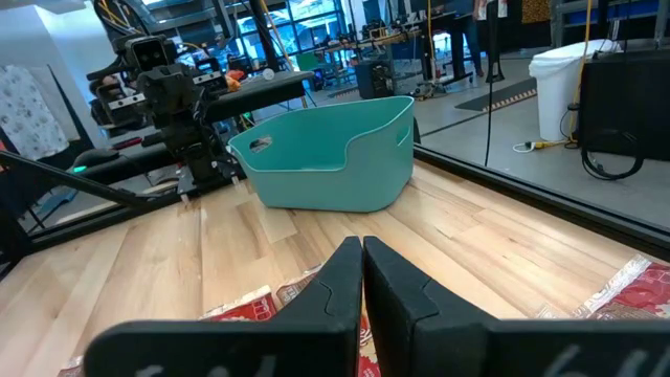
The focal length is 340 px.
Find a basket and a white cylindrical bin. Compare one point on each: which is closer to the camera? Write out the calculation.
Basket: at (325, 157), depth ≈ 66.0 cm
White cylindrical bin: at (555, 64), depth ≈ 207.2 cm
Compare the depths: 66.0 < 207.2
Closer to the camera: basket
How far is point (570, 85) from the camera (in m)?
2.070
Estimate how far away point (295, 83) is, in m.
1.044
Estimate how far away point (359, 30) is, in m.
4.769
